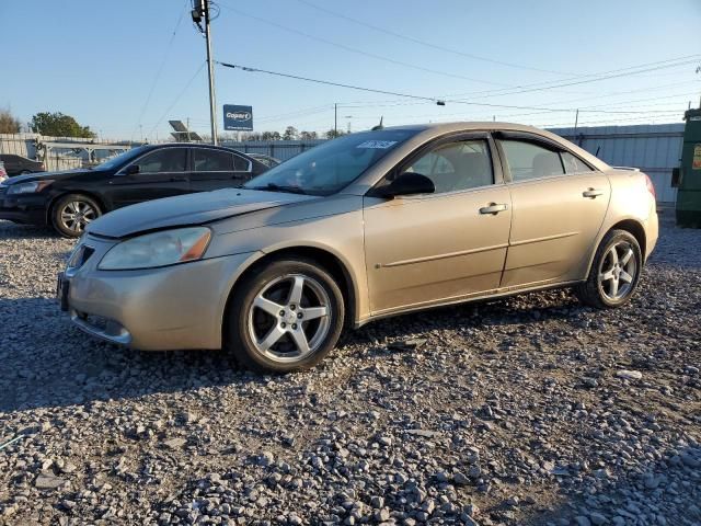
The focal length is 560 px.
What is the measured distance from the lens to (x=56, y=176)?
28.3 ft

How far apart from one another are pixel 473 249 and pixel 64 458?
2.82 meters

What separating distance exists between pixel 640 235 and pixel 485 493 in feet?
12.0

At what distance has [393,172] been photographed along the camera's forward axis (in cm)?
384

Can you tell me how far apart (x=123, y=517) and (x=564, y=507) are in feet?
5.63

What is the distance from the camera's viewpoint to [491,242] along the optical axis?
13.4 ft

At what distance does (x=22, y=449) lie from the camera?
103 inches

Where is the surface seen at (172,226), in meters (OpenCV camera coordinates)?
(-1.05, -0.22, 3.31)

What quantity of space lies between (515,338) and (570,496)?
2016mm

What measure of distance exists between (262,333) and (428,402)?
1.11m

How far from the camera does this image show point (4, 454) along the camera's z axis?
102 inches

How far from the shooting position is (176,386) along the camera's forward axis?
132 inches

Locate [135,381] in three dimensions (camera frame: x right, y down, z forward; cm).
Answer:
(-130, 72, 338)

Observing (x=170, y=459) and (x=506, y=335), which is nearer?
(x=170, y=459)

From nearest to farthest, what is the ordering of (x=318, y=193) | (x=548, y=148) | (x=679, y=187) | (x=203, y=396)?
(x=203, y=396) → (x=318, y=193) → (x=548, y=148) → (x=679, y=187)

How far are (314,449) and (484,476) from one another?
2.55 feet

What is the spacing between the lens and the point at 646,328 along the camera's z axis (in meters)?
4.45

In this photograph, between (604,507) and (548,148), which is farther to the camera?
(548,148)

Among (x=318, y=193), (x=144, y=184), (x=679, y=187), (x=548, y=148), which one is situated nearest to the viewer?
(x=318, y=193)

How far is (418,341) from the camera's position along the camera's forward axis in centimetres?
408

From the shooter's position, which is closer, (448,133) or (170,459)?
(170,459)

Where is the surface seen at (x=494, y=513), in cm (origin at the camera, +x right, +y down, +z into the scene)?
(56, 97, 217)

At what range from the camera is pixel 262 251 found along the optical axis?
3.33 meters
